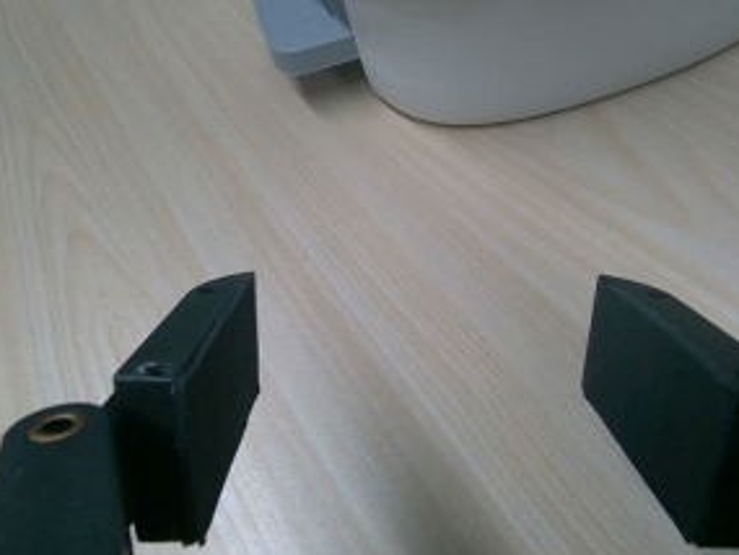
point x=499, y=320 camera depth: 167 millimeters
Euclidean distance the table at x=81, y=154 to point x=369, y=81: 132 millimeters
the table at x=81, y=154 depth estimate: 248 millimeters
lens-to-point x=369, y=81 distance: 224 millimeters
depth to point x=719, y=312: 156 millimeters
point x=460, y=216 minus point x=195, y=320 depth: 111 millimeters
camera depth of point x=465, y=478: 144 millimeters
